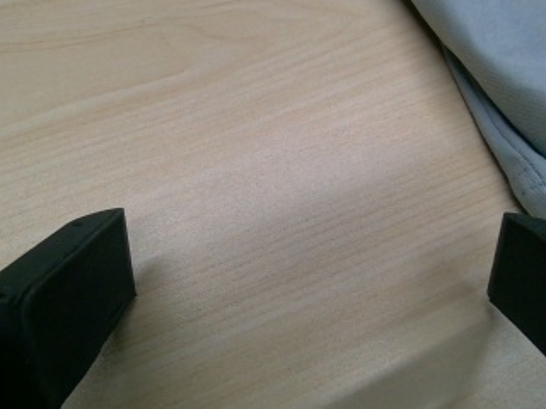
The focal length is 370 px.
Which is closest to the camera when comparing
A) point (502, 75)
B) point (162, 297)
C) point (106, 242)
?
point (106, 242)

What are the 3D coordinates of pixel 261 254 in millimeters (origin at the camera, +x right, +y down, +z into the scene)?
(-3, 14, 102)

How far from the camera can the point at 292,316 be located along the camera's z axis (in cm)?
9.6

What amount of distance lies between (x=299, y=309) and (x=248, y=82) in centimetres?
7.9

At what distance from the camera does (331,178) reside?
0.372 feet

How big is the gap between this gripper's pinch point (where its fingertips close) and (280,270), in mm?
19

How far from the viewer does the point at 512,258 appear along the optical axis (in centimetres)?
7.9

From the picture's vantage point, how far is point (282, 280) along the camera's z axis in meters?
0.099

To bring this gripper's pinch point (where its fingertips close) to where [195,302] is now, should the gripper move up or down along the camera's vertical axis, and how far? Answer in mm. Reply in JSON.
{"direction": "down", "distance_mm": 18}

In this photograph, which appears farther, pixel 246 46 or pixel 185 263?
pixel 246 46

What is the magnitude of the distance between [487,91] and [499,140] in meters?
0.021

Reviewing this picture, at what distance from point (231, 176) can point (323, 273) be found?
0.131ft

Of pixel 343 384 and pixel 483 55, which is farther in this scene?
pixel 483 55

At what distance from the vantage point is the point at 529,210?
110 mm

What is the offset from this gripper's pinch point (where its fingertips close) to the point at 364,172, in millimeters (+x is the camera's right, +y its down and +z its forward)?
(18, -17, 1)

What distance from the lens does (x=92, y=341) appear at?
0.235 ft

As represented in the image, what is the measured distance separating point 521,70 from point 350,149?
0.206 ft

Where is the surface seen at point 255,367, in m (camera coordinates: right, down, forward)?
(-0.004, 0.040, 0.090)

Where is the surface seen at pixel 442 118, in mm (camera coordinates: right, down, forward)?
(58, -29, 125)

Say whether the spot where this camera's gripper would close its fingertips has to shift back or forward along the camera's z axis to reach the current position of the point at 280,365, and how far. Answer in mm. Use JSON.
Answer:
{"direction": "back", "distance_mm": 23}

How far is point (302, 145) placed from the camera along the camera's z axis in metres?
0.119

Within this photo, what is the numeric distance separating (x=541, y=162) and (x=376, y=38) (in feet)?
0.240

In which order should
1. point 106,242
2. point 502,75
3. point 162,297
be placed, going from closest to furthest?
point 106,242 < point 162,297 < point 502,75

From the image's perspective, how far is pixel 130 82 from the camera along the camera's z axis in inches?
5.08

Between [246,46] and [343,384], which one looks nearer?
[343,384]

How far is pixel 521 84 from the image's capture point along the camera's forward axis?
0.117 metres

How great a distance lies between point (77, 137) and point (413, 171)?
0.107 metres
